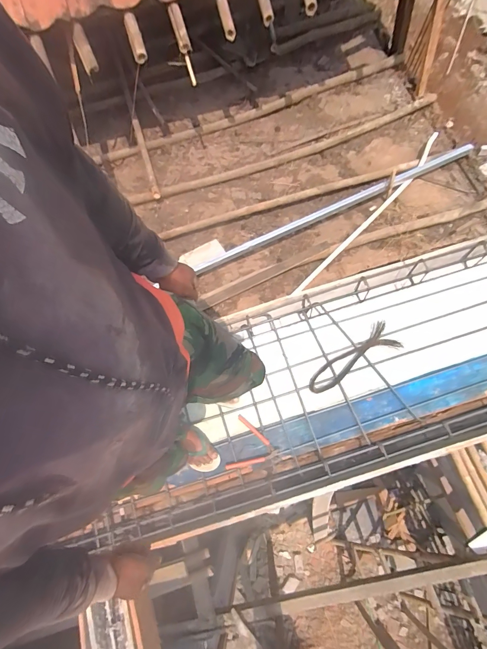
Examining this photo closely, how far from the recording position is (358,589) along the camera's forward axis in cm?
208.2

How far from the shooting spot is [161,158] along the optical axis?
229.8 cm

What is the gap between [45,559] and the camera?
1.425ft

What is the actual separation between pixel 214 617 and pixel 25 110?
283.4 centimetres

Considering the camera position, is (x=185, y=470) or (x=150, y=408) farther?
(x=185, y=470)

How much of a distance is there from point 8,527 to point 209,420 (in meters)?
1.172

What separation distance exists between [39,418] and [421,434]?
1.517 meters

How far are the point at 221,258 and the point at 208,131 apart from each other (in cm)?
103.6

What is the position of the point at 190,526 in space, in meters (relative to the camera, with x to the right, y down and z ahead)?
(-0.197, 0.751, 1.131)

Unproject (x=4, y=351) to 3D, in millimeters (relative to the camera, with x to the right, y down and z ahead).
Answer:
(-125, 15, 165)

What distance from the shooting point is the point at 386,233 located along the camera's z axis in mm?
2037

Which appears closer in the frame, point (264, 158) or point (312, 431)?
point (312, 431)

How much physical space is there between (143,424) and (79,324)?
0.140 meters

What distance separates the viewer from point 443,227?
2.053 metres

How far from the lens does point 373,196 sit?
7.158 feet

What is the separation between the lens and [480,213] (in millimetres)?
2083

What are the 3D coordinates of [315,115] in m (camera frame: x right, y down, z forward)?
(0.498, -1.455, 2.478)

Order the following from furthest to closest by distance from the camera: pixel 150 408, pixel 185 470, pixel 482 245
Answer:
pixel 482 245 > pixel 185 470 > pixel 150 408

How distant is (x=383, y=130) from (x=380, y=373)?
186.4 cm

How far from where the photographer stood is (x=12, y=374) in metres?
0.172

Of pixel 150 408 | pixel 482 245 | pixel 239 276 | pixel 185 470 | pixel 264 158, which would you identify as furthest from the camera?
pixel 264 158

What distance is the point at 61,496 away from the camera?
22.8 cm

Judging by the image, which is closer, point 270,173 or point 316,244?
point 316,244
